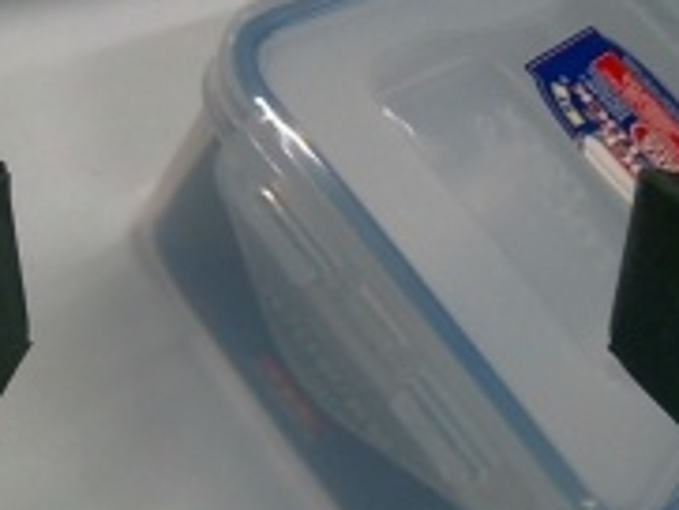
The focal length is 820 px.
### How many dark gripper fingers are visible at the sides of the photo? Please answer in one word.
Two

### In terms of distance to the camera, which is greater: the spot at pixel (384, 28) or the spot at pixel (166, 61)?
The spot at pixel (166, 61).

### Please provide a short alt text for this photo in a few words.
Clear lidded container on white surface

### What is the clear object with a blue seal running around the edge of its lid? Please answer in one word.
Container

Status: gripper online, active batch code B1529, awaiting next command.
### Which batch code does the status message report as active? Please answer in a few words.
Batch code B1529

